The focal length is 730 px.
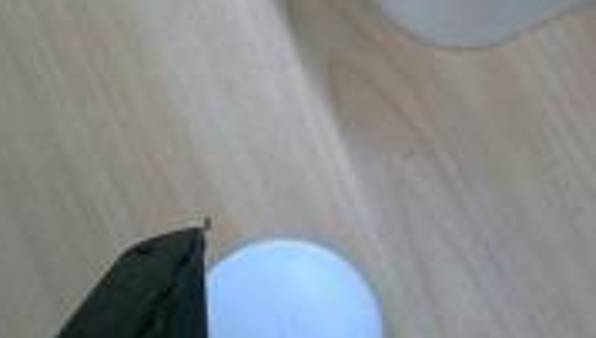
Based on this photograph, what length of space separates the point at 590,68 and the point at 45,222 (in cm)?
16.1

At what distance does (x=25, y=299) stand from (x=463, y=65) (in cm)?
13.8

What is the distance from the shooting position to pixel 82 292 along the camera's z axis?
0.198m

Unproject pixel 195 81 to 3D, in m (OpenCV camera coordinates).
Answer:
(-0.028, -0.024, 0.210)

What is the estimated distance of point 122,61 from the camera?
0.695ft

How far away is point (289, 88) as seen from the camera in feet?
0.688

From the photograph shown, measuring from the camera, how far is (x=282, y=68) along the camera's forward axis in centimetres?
21.1

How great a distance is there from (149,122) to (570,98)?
0.120 meters

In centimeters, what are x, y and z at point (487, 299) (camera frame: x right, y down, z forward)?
(5.2, 3.6, 19.6)

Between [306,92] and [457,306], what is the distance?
0.073m

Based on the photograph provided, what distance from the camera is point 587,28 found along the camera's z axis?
0.700ft

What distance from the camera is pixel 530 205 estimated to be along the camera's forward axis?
0.201 metres

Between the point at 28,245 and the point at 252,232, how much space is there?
0.061 m

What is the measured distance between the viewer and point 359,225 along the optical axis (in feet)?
0.658

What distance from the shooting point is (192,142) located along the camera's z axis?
0.677 feet

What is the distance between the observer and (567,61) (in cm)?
21.1

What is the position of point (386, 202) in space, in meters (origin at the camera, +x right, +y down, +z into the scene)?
(0.025, 0.010, 0.202)

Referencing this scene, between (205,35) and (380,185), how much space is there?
66 mm
